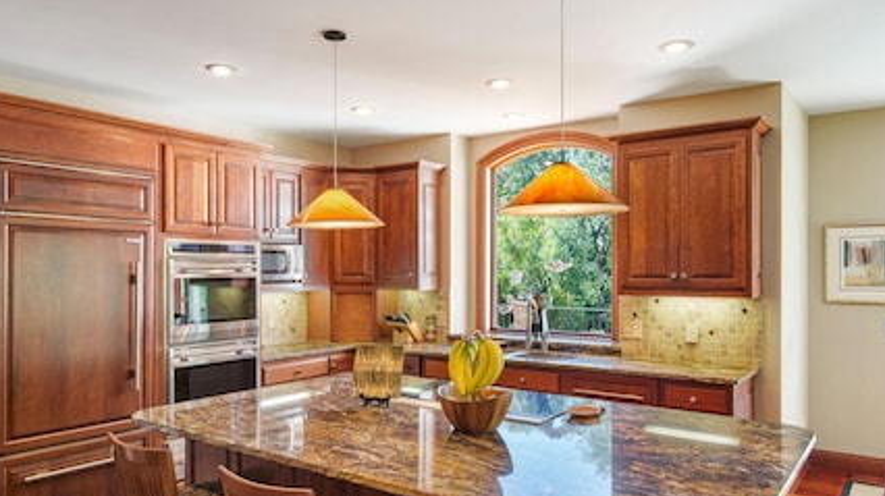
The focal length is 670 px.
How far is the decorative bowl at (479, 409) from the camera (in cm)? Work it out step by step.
Endpoints: (437, 398), (512, 398)
Real size ≈ 27.1 cm
Apparent size = 512 − 437 = 75 px
Distance from the camera = focal length × real size / apparent size = 670 × 27.1 / 75 = 242.1 cm
